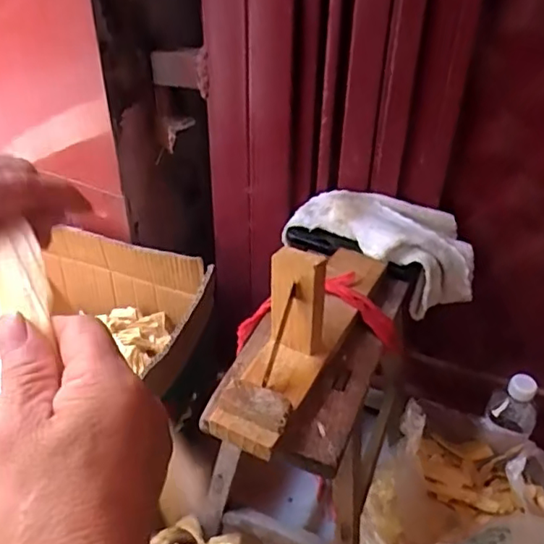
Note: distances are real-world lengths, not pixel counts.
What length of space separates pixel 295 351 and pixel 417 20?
1.195ft

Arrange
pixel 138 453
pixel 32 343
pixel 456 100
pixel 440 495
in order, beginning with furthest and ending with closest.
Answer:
pixel 440 495
pixel 456 100
pixel 32 343
pixel 138 453

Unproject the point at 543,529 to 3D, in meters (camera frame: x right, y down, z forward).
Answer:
(0.272, 0.257, 0.583)

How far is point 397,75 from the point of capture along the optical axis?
25.42 inches

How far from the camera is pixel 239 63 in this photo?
68.2 cm

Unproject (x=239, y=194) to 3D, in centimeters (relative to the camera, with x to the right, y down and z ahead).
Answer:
(-4.5, -10.9, 81.6)

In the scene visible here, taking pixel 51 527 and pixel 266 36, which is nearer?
pixel 51 527

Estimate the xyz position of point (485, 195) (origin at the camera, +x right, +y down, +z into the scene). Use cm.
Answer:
(26.0, -9.3, 71.0)

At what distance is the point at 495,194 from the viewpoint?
705 mm

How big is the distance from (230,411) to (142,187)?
1.570 feet

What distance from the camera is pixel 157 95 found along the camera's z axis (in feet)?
2.452

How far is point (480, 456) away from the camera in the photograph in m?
0.791

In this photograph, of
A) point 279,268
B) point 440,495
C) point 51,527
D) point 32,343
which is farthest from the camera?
point 440,495

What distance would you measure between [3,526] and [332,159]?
2.021 ft

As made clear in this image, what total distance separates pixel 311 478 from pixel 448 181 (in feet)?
1.563

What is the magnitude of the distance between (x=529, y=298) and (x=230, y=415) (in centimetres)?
46.5

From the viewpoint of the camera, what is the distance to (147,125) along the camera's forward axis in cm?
77.1

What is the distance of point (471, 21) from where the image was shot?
0.582 m

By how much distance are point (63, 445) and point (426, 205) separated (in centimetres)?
60.4

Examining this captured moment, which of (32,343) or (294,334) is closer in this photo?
(32,343)

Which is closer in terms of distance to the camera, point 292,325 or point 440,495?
point 292,325

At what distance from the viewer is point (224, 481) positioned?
0.661 m

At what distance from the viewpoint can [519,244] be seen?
0.720 metres
